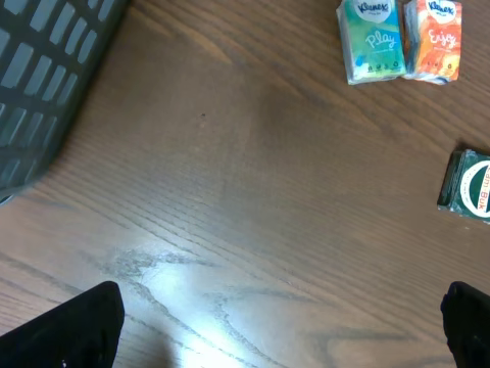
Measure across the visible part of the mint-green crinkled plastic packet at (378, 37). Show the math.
True size ≈ 5.2 cm
Endpoints: (342, 43), (399, 35)
Apparent size = √((399 - 342)² + (43 - 35)²) = 58 px
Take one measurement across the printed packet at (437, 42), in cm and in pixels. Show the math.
True size ≈ 5.1 cm
Endpoints: (407, 42), (460, 42)
Apparent size = 460 - 407 = 53 px
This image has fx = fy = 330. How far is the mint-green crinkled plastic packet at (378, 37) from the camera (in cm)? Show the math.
Depth = focal length × true size / apparent size = 330 × 5.2 / 58 = 29.6 cm
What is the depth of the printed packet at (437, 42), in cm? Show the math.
Depth = focal length × true size / apparent size = 330 × 5.1 / 53 = 31.8 cm
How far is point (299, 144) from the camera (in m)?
0.326
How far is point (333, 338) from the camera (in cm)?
33.7
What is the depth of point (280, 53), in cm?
32.1
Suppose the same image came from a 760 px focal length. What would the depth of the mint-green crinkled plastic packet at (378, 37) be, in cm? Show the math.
Depth = focal length × true size / apparent size = 760 × 5.2 / 58 = 68.1 cm
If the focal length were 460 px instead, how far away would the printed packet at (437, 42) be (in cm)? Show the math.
Depth = focal length × true size / apparent size = 460 × 5.1 / 53 = 44.3 cm
